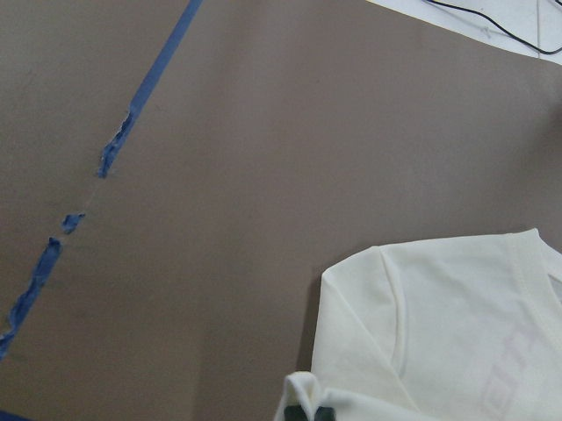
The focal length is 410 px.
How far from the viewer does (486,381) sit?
25.8cm

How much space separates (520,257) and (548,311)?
0.04m

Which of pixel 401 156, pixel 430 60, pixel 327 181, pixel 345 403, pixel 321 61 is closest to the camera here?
pixel 345 403

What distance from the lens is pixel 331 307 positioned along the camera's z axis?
0.844ft

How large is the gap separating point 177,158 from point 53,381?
0.505ft

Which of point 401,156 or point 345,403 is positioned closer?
point 345,403

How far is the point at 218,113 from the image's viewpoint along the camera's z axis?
307 mm

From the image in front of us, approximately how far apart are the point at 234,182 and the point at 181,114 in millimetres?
68

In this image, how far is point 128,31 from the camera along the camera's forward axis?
1.065 feet

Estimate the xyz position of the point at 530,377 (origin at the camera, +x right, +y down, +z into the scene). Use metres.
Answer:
(0.162, 0.107, 0.264)

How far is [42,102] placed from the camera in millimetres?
286

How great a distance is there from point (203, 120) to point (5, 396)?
0.678 ft

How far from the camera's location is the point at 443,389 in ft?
0.82

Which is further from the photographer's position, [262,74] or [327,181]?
[262,74]

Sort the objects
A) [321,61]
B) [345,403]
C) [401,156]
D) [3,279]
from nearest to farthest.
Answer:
[345,403]
[3,279]
[401,156]
[321,61]

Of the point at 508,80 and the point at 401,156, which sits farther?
the point at 508,80

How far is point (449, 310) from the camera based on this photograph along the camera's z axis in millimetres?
274

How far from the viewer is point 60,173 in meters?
0.27

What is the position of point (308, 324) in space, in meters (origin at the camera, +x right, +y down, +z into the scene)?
(0.017, 0.070, 0.255)

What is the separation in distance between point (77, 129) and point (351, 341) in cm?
23.0

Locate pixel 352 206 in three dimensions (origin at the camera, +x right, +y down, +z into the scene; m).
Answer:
(0.051, -0.005, 0.295)

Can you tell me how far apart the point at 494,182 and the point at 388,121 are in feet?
0.32

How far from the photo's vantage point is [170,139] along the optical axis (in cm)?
29.2
